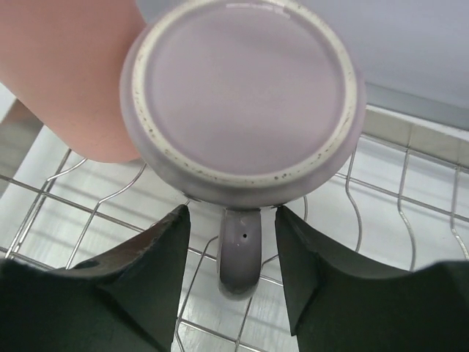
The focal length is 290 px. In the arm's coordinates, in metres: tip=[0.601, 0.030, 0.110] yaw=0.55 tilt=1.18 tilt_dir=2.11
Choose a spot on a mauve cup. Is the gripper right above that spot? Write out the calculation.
Mauve cup: at (243, 92)
Going straight down, the gripper lands at: (232, 211)
Offset right in the image ~ 0.003 m
Offset up in the image ~ 0.035 m
Image right, in the arm's axes = (cos(yaw), sin(yaw)) = (cos(0.55), sin(0.55)) = (0.853, 0.523)
Image up, in the arm's axes = (-sin(yaw), cos(yaw)) = (-0.523, 0.853)
Move = offset right * image right + offset up * image up = 0.003 * (0.853, 0.523) + 0.035 * (-0.523, 0.853) = (-0.016, 0.031) m
New position = tip + move = (0.601, 0.030) + (-0.016, 0.031) = (0.585, 0.061) m
Length of the move = sqrt((-0.016)**2 + 0.031**2) = 0.035 m
Lined up (within 0.02 m)? 0.035 >= 0.02, so no
